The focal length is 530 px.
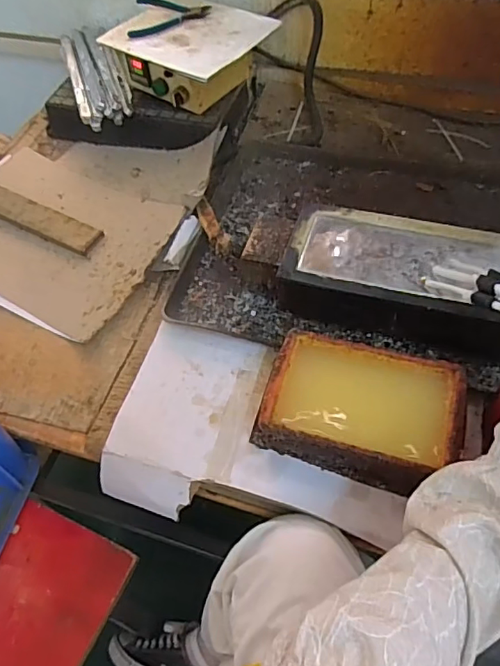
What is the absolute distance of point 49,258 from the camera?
0.84 m

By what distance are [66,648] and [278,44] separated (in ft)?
3.38

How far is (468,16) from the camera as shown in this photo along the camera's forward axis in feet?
2.90

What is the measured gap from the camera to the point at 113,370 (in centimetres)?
71.4

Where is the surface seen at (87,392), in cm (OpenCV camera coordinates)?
(-21.5, 7.8, 69.8)

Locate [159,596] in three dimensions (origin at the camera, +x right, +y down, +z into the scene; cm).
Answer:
(-21.8, 63.6, 127.8)

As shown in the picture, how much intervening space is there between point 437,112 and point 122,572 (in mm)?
902

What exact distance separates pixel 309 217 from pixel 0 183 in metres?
0.56

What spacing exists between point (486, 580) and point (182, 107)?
2.725ft

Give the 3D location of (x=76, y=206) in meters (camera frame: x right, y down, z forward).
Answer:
(-0.294, -0.215, 0.896)

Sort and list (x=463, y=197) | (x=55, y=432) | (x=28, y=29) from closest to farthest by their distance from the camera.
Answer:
(x=55, y=432), (x=463, y=197), (x=28, y=29)

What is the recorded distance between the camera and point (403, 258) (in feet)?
2.15

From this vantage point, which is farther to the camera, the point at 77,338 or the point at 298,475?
the point at 77,338

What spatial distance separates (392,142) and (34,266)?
636 millimetres

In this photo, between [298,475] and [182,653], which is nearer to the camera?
[298,475]

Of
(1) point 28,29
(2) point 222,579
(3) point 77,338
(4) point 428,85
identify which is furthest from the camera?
(1) point 28,29

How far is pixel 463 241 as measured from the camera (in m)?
0.66

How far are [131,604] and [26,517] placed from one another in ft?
2.42

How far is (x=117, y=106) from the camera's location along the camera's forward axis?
0.92m

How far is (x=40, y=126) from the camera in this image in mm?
1039

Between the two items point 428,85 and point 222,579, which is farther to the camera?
point 428,85

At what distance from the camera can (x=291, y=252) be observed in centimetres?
66.6

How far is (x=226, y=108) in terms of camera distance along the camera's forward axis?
37.27 inches
